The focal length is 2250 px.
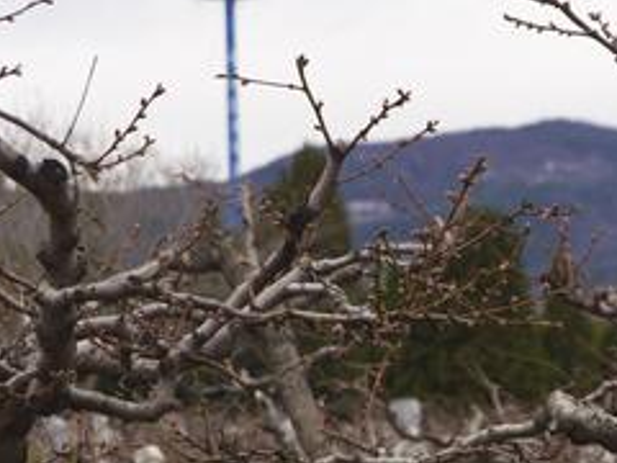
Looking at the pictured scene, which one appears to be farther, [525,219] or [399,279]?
[525,219]

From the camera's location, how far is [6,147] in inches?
172

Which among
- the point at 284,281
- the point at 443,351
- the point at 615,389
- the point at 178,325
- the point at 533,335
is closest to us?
the point at 284,281

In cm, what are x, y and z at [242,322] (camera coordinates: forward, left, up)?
(477, 14, -19)

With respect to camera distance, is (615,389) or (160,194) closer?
(615,389)

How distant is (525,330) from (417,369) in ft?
18.7

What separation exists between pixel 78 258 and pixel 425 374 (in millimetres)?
24870

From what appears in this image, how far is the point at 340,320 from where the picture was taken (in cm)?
477

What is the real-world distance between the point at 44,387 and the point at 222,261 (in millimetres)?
5088

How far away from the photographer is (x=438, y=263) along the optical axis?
16.1 ft

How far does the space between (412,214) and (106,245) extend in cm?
996

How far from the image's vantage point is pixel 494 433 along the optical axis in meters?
6.13

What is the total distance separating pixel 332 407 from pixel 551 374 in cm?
716

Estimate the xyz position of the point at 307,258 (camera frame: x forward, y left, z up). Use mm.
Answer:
(4973, 3, -60)

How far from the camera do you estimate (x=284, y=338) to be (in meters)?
10.0

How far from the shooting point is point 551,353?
24.9 metres

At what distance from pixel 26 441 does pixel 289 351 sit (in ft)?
16.2

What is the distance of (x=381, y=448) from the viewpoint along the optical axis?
309 inches

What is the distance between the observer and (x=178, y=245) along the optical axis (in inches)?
195

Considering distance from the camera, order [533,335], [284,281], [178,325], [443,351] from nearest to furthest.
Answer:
[284,281], [178,325], [533,335], [443,351]

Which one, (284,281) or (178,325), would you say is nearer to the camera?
(284,281)

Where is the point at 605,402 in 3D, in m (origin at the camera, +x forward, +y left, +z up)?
(9.62, -1.28, -0.73)

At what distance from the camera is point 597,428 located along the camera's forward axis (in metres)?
5.14
